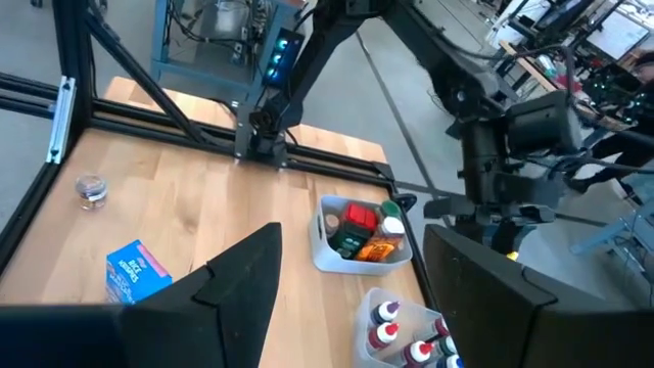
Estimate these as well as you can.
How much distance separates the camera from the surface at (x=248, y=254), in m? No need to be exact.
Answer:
0.08 metres
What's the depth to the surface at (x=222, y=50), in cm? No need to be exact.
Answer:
217 centimetres
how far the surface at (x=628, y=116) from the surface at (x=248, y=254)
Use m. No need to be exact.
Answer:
3.81 metres
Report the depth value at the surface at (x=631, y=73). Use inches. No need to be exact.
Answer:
113 inches
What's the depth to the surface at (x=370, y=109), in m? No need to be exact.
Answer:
3.04 metres
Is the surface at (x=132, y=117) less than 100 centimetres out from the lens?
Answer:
yes
